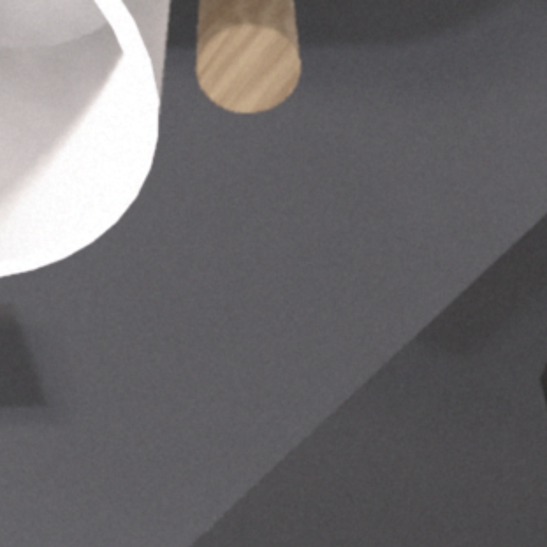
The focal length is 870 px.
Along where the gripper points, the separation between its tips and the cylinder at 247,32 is 8cm.
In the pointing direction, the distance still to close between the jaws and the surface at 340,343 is 11cm.
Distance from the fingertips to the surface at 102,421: 21cm.
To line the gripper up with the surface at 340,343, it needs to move 4cm right.
